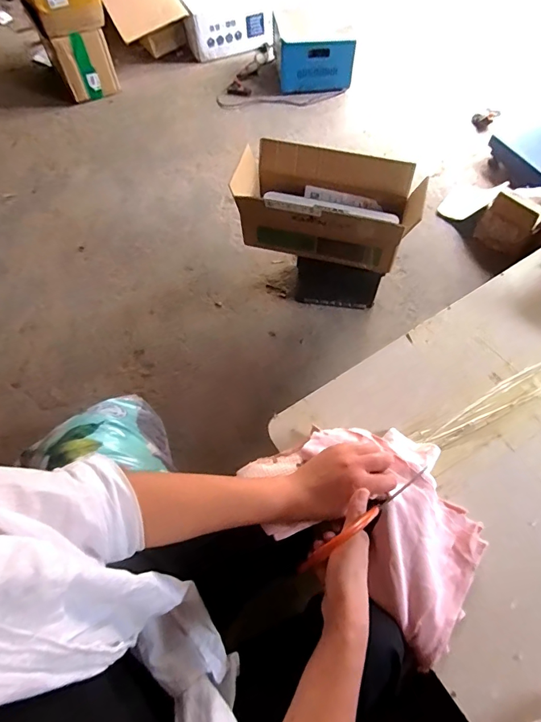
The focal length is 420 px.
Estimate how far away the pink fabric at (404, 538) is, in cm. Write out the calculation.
Edges: (247, 463), (436, 663)
Real size ≈ 35.4 cm
Size in pixels = √((436 − 247)² + (663 − 463)²) = 275 px
Distance = focal length × real size ÷ size in pixels = 420 × 35.4 ÷ 275 = 54.1 cm
